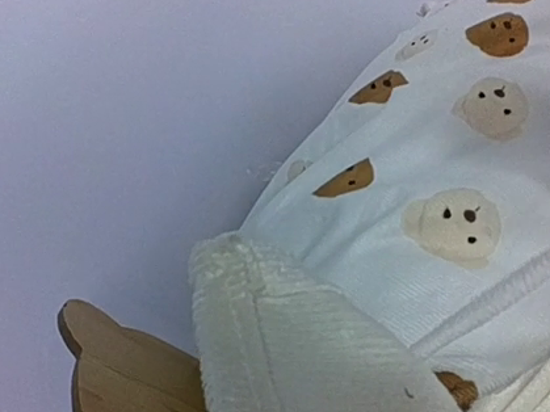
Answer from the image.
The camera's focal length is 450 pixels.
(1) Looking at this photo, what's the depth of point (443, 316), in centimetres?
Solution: Roughly 14.1 centimetres from the viewpoint.
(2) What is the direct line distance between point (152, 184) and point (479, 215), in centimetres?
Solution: Roughly 37.1 centimetres in a straight line.
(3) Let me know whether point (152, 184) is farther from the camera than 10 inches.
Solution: Yes.
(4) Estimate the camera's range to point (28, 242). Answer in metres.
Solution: Somewhere near 0.418 metres.
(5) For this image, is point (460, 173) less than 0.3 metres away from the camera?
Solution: Yes.
